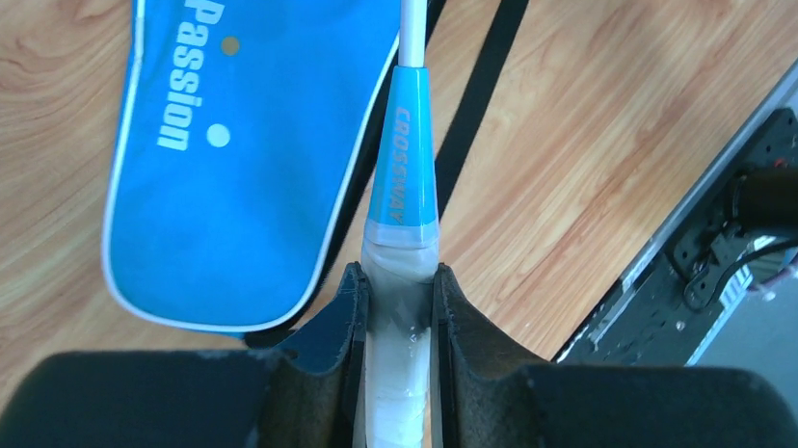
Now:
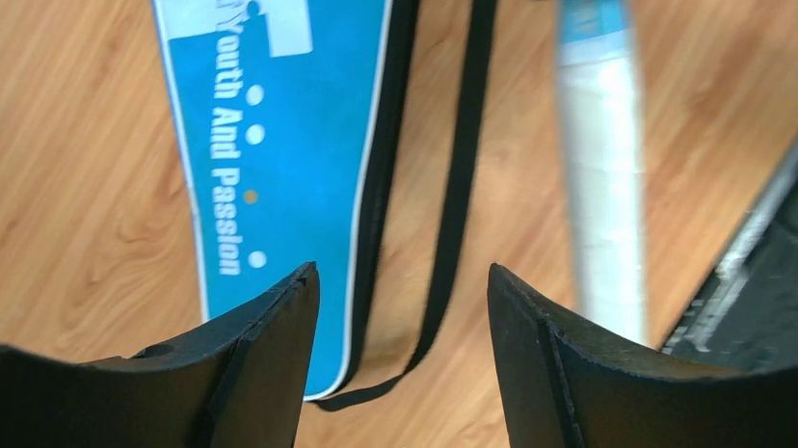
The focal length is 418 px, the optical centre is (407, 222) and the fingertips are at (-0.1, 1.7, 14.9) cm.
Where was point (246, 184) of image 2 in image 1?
[226, 28]
